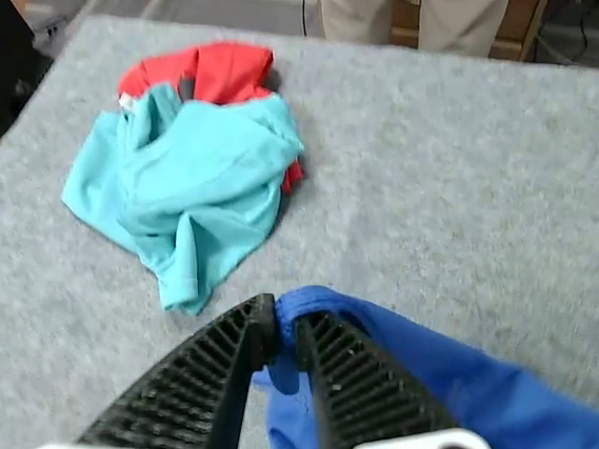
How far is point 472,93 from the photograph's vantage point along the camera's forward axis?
1.553 feet

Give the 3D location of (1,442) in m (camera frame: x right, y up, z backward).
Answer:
(-0.238, -0.174, -0.380)

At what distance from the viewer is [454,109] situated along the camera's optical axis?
1.531ft

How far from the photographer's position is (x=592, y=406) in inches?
13.05

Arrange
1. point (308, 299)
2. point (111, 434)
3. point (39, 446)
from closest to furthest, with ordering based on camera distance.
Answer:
point (111, 434), point (308, 299), point (39, 446)

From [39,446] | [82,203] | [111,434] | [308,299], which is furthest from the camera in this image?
[82,203]

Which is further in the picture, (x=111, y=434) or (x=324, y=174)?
(x=324, y=174)

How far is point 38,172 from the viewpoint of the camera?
503 mm

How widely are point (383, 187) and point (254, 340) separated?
13.17 inches

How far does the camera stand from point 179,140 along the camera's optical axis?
0.428 meters

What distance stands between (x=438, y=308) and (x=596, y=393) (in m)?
0.119

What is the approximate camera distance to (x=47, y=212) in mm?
476

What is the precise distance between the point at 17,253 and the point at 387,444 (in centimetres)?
47.6

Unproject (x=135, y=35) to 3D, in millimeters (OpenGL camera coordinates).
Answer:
(-198, 229, -583)

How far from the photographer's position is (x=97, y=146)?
0.463 metres

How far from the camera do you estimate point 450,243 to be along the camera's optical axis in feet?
1.322

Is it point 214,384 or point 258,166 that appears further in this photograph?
point 258,166

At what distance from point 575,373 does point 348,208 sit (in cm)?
21.4

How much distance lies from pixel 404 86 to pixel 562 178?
173 mm

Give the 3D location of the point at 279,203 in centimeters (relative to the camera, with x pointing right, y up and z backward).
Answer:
(-1.9, 2.0, -44.3)

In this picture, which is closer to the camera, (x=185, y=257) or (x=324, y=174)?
(x=185, y=257)

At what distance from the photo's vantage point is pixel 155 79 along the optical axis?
47.3 cm

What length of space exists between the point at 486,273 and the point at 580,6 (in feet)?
4.361
